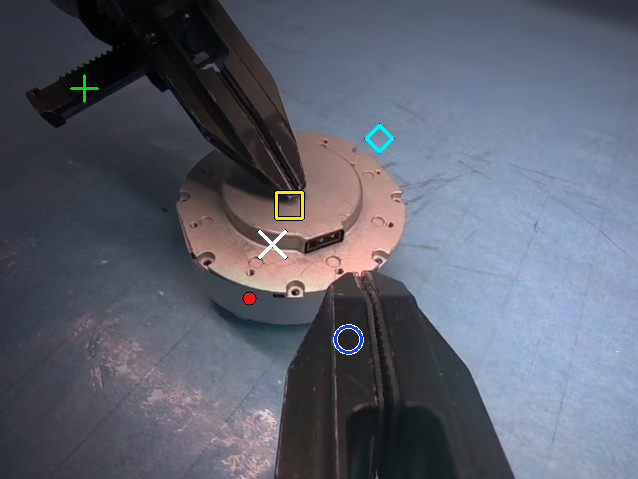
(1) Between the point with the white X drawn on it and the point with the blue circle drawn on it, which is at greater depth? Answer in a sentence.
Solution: The farther one is the point with the white X drawn on it.
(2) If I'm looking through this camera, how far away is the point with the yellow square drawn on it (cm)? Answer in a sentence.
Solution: I'd say 15.5 cm.
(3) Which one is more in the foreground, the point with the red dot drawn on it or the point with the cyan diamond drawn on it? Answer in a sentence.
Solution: That's the point with the red dot drawn on it.
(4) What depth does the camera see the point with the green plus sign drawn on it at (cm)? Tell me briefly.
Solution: Around 16.4 cm.
